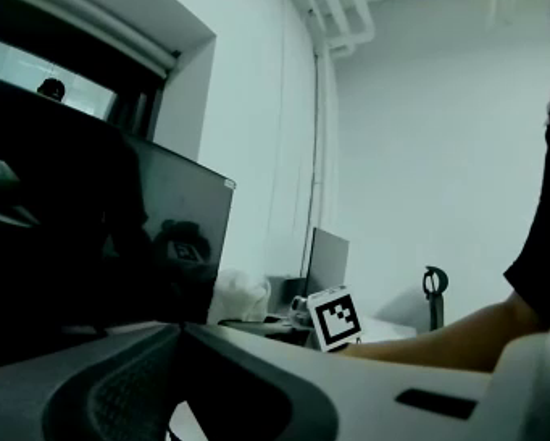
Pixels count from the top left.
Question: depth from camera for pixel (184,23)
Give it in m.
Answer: I'd estimate 0.584m.

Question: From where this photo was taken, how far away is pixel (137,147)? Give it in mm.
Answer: Estimated at 207mm.

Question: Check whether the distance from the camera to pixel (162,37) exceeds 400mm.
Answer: yep

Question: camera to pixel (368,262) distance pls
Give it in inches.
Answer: About 68.3in from the camera.

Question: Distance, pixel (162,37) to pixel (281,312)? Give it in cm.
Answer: Around 108.7cm.

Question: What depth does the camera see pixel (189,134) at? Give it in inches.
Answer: Roughly 25.2in from the viewpoint.

